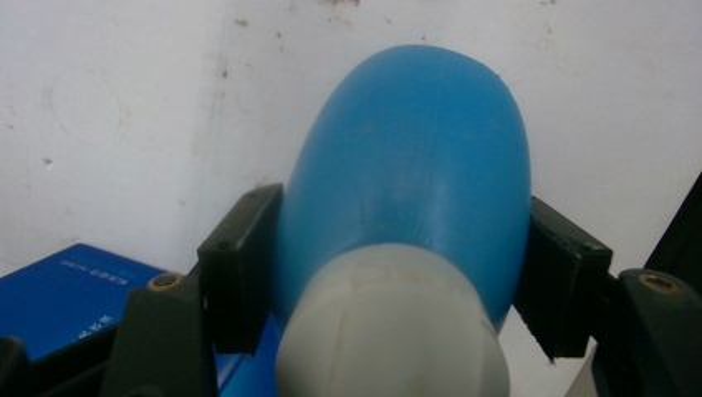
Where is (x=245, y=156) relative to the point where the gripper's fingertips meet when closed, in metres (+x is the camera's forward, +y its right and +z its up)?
(0.122, -0.079, 0.035)

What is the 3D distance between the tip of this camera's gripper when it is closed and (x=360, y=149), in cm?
4.0

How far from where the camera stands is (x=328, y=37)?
209 millimetres

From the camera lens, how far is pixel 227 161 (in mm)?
237

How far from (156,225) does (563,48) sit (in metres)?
0.284

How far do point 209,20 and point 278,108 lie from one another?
0.211ft

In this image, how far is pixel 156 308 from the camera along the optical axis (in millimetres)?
62

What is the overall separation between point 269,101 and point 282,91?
0.035 ft

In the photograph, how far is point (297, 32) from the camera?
0.210m

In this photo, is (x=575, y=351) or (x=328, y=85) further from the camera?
(x=328, y=85)

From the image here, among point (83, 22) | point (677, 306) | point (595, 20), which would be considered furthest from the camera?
point (83, 22)

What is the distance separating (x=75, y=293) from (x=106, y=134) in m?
0.104

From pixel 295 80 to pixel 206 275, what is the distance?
17.1cm

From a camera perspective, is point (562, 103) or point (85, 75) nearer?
point (562, 103)

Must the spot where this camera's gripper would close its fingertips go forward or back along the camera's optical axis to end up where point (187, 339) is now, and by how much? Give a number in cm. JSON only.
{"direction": "back", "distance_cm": 5.8}

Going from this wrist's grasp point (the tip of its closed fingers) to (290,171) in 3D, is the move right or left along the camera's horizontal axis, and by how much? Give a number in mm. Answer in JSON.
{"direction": "left", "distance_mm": 49}

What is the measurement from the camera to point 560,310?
7.4 centimetres

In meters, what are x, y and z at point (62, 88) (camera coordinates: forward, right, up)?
(0.233, -0.190, 0.072)

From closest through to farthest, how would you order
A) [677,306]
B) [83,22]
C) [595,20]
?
1. [677,306]
2. [595,20]
3. [83,22]

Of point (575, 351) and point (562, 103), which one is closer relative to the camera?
point (575, 351)

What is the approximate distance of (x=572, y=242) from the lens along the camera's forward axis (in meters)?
0.073

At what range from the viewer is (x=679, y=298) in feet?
0.208

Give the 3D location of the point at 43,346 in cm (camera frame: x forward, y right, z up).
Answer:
(18.2, -15.7, -7.5)

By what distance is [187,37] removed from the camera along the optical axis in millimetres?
217

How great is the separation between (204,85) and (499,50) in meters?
0.178

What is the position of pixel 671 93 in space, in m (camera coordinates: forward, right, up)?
(0.201, 0.180, 0.059)

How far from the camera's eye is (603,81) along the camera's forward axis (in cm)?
20.3
